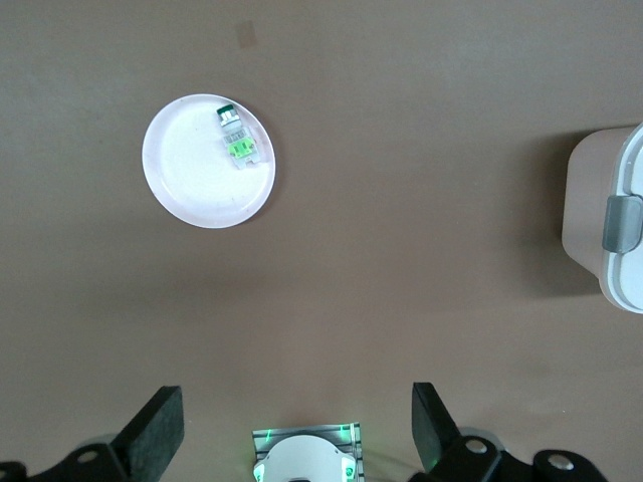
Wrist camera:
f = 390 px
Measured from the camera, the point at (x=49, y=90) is 53 cm away.
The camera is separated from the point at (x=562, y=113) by 54 cm.
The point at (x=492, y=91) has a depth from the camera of 53 cm.
